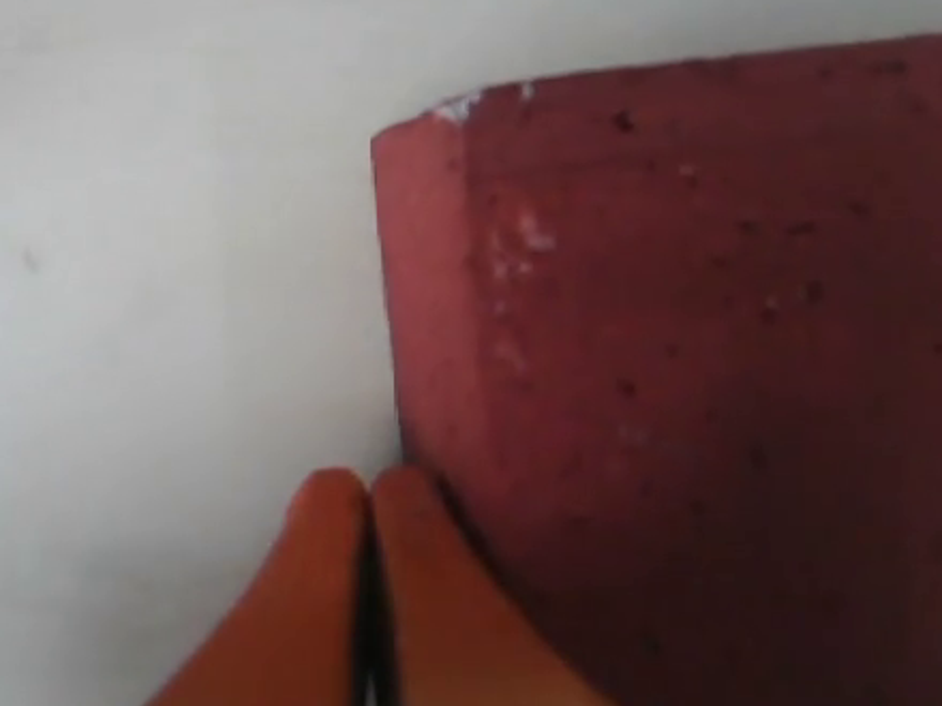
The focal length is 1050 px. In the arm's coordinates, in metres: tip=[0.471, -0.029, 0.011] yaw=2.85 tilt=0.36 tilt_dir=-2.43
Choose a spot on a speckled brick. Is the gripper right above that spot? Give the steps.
Speckled brick: at (718, 304)
Going straight down, the gripper lands at: (330, 491)
Error right in the picture ~ 0.028 m
Error up in the picture ~ 0.030 m
Picture right, in the arm's axes = (cos(yaw), sin(yaw)) = (cos(2.85), sin(2.85)) = (-0.958, 0.287)
Picture up, in the arm's axes = (-sin(yaw), cos(yaw)) = (-0.287, -0.958)
Move = error right * picture right + error up * picture up = 0.028 * (-0.958, 0.287) + 0.030 * (-0.287, -0.958) = (-0.035, -0.021) m
Target = tip + move = (0.471, -0.029) + (-0.035, -0.021) = (0.436, -0.050) m
Length of the move = sqrt((-0.035)**2 + (-0.021)**2) = 0.041 m
Lined up (within 0.02 m)? 0.041 >= 0.02, so no
